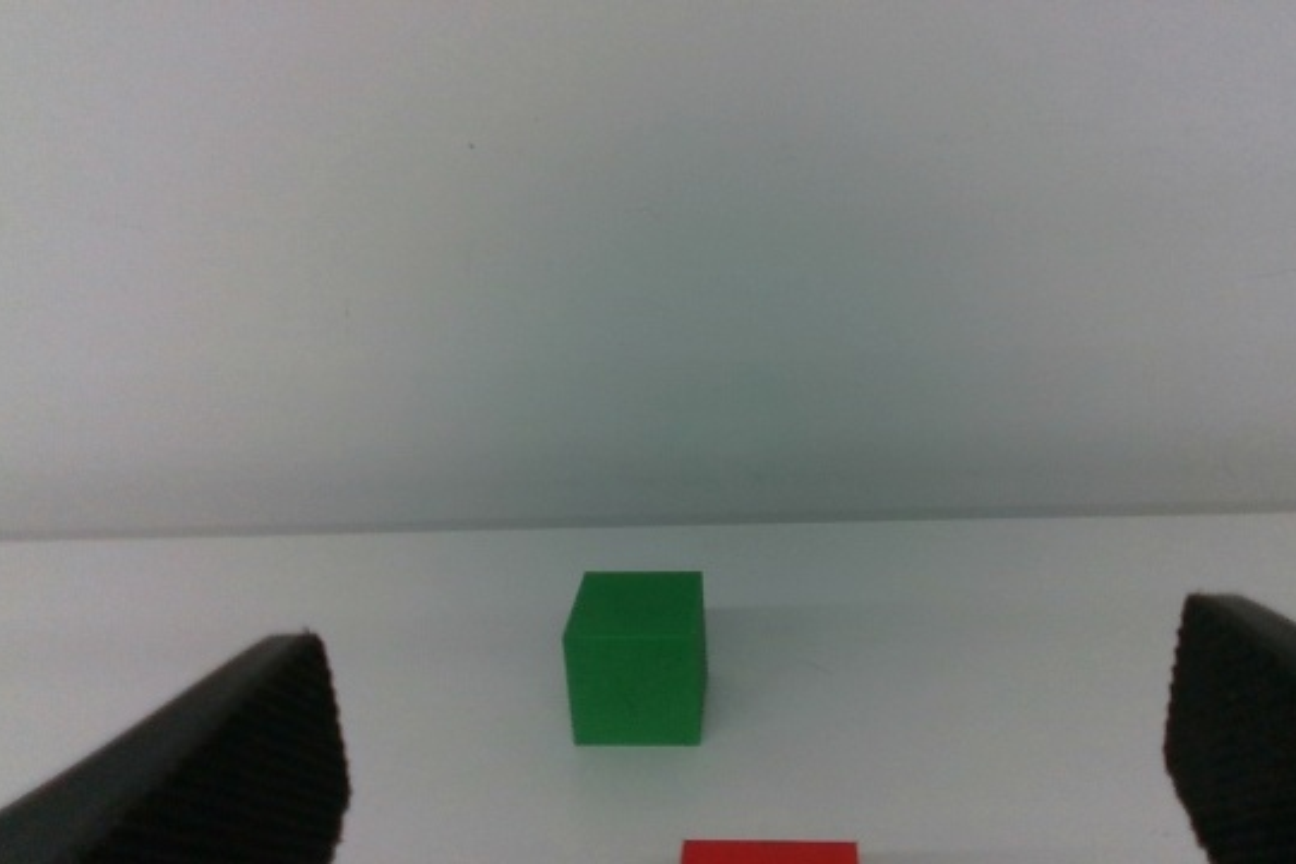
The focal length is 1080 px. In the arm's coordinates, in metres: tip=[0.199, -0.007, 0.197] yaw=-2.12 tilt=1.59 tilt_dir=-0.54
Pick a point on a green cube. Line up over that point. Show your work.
Green cube: at (642, 658)
Where the gripper would land: below the picture
Error right in the picture ≈ -0.038 m
Error up in the picture ≈ 0.261 m
Picture right, in the arm's axes = (cos(yaw), sin(yaw)) = (cos(-2.12), sin(-2.12)) = (-0.522, -0.853)
Picture up, in the arm's axes = (-sin(yaw), cos(yaw)) = (0.853, -0.522)
Move = error right × picture right + error up × picture up = -0.038 × (-0.522, -0.853) + 0.261 × (0.853, -0.522) = (0.242, -0.104) m
New position = tip + move = (0.199, -0.007) + (0.242, -0.104) = (0.441, -0.111) m
Distance to move = √(0.242² + (-0.104)²) = 0.263 m
Lined up before moving (within 0.02 m)? 0.263 ≥ 0.02, so no
